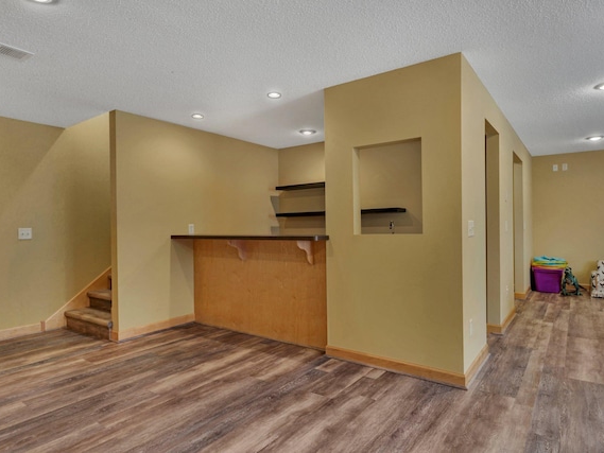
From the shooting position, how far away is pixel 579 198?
242 inches

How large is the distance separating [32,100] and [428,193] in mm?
3679

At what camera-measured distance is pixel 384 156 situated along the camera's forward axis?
166 inches

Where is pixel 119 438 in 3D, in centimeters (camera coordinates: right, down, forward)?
(-100, 117, 201)

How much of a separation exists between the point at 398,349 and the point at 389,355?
10 centimetres

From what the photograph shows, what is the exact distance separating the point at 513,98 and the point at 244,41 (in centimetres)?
264

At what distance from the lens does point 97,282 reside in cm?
472

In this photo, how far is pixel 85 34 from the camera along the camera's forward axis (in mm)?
2285

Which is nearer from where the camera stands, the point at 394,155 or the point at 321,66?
the point at 321,66

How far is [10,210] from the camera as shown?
400cm

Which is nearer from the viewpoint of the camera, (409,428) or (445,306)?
(409,428)

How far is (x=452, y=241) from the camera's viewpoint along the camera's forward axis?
254cm

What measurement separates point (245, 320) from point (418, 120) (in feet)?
8.74

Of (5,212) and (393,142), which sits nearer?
(393,142)

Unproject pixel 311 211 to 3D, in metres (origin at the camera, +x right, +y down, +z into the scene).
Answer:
(0.15, -0.22, 5.38)

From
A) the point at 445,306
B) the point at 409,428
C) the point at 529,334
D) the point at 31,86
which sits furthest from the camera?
the point at 529,334

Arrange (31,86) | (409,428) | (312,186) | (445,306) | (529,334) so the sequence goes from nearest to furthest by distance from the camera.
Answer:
1. (409,428)
2. (445,306)
3. (31,86)
4. (529,334)
5. (312,186)

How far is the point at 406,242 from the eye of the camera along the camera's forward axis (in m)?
2.76

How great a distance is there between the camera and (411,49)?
2452mm

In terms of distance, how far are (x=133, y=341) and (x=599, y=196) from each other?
7323 mm

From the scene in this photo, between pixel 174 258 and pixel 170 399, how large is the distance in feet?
6.69

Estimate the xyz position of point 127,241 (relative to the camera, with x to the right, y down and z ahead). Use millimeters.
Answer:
(-1795, 153, 3784)

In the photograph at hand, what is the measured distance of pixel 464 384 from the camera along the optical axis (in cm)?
249
